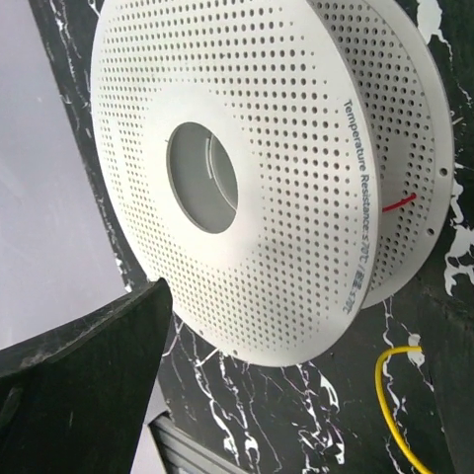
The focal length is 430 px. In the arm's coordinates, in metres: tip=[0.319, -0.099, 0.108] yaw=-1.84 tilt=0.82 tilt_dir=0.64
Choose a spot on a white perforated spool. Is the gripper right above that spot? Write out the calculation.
White perforated spool: pixel (376, 35)
Going straight down, the gripper lands at: (330, 268)
Offset right in the picture ≈ -0.023 m (measured parallel to the ground, though from here the point appears right of the landing spot)
Offset up in the picture ≈ 0.085 m
Picture right, in the arm's axes = (cos(yaw), sin(yaw)) = (cos(-1.84), sin(-1.84)) = (-0.266, -0.964)
Picture up, in the arm's axes = (-sin(yaw), cos(yaw)) = (0.964, -0.266)
Move = offset right × picture right + offset up × picture up = -0.023 × (-0.266, -0.964) + 0.085 × (0.964, -0.266) = (0.088, 0.000) m
Target = tip + move = (0.319, -0.099) + (0.088, 0.000) = (0.407, -0.099) m
Length of the move = √(0.088² + 0.000²) = 0.088 m
Lined up (within 0.02 m)? 0.088 ≥ 0.02, so no
